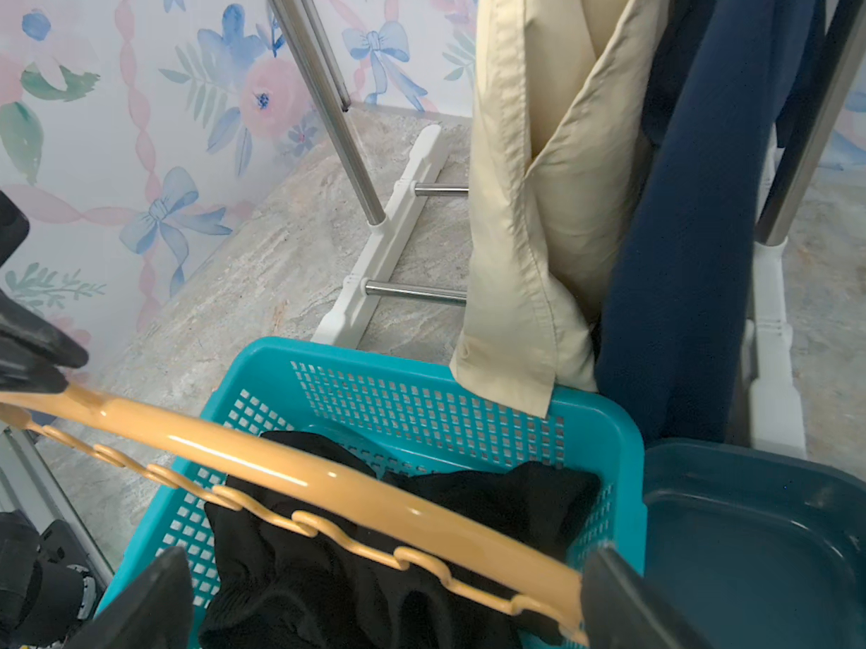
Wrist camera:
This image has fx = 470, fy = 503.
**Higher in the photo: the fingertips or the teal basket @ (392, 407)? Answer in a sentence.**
In the photo, the teal basket @ (392, 407) appears higher than the fingertips.

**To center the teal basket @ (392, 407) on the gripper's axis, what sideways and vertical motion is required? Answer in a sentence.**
Move the gripper 0.8 cm to the left and 18.4 cm down.

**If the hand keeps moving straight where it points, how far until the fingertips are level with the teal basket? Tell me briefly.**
28.4 cm along the approach axis.

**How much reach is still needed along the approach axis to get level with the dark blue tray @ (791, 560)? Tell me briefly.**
Looks like 16.0 cm.

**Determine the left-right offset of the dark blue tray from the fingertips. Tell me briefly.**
Should be 27.2 cm to the right.

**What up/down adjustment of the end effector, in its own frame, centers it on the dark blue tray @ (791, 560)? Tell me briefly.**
Move 20.8 cm down.

